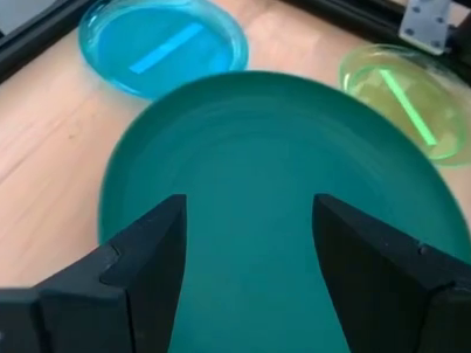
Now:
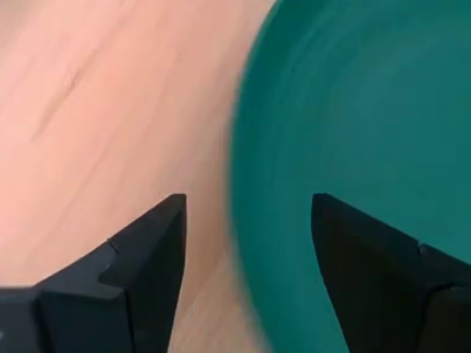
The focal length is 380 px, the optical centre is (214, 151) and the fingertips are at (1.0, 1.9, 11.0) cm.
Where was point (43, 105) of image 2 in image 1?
out of view
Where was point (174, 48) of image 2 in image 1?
[76, 155]
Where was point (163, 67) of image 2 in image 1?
[68, 165]
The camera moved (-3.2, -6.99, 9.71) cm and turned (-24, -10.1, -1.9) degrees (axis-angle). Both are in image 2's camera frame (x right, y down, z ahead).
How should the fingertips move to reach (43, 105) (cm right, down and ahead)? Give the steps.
Match in image 1: out of view, so can't triangulate
Estimated depth: about 15.8 cm
Right of the camera = (x - centre x) * depth / focal length = (43 - 214) * 15.8 / 380 = -7.1 cm
Down from the camera = (y - centre y) * depth / focal length = (105 - 151) * 15.8 / 380 = -1.9 cm
From the fingertips = (right, down, depth) - fingertips = (-7.1, -1.9, 15.8) - (1.0, 1.9, 11.0) = (-8.1, -3.8, 4.8) cm
Between the fingers? no
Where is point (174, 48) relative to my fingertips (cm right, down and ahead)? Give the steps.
Match in image 1: (76, 155)
Lens distortion: small
With the camera's turn undone = (76, 155) rotated by (24, 10.1, 1.9) degrees = (143, -14)
Parallax in y = -14 - 48 = -62 px
Pixels from centre = -14 - 151 = -165 px
Depth = (focal length * move down - pixels from centre * move ahead) / parallax = (380 * (-6.99) - (-165) * 9.71) / (-62) = (-2656.2 - (-1602.15)) / (-62) = -1054.05 / (-62) = 17.0 cm
Right of the camera = (x - centre x) * depth / focal length = (174 - 214) * 17.0 / 380 = -1.8 cm
Down from the camera = (y - centre y) * depth / focal length = (48 - 151) * 17.0 / 380 = -4.6 cm
From the fingertips = (right, down, depth) - fingertips = (-1.8, -4.6, 17.0) - (1.0, 1.9, 11.0) = (-2.8, -6.5, 6.0) cm
Between the fingers? no
